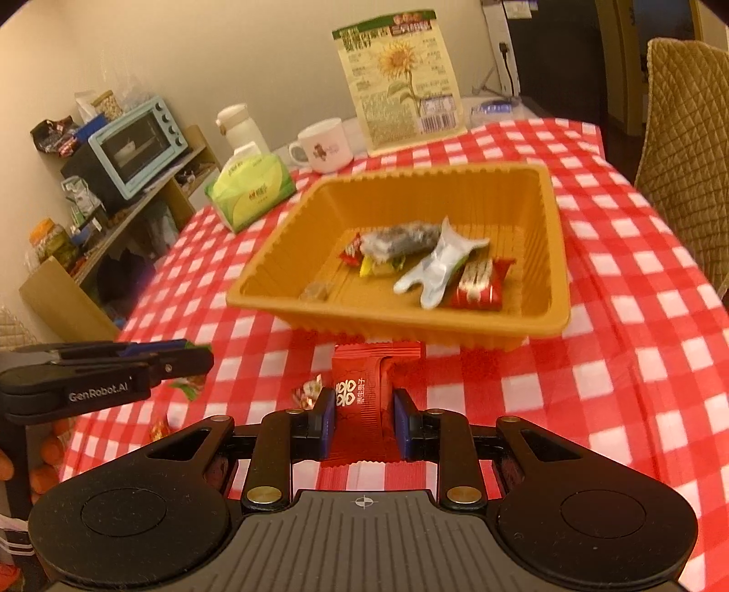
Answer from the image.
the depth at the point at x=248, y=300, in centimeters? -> Looks like 27.5 cm.
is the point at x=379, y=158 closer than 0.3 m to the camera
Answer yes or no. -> no
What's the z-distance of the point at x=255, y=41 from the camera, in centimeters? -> Looks like 91.6 cm.
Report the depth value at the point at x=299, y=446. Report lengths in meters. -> Somewhere near 0.090 m.
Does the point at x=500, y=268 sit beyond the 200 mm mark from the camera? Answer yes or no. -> yes
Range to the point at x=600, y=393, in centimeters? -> Depth: 19.5 cm.
